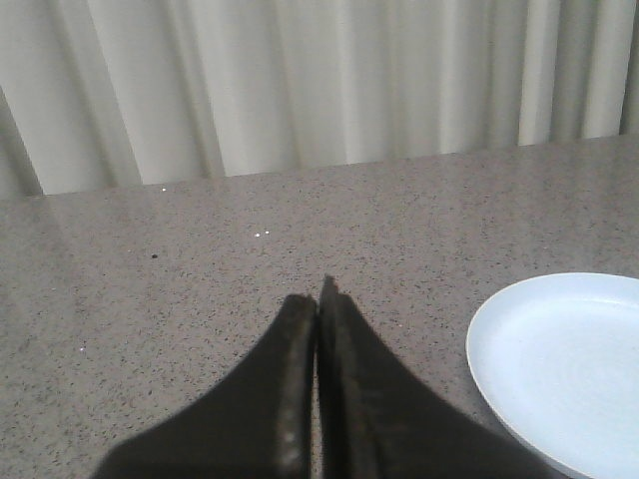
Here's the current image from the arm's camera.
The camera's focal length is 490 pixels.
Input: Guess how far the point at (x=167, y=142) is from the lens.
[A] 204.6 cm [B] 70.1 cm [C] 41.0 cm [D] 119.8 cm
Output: B
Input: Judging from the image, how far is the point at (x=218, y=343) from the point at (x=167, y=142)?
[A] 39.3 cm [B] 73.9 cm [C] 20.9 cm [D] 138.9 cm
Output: A
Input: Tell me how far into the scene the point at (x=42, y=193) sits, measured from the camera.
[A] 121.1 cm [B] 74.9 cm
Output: B
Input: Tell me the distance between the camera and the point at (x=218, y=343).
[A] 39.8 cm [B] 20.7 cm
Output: A
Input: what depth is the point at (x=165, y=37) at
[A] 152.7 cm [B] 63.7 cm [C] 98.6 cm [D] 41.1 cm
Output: B
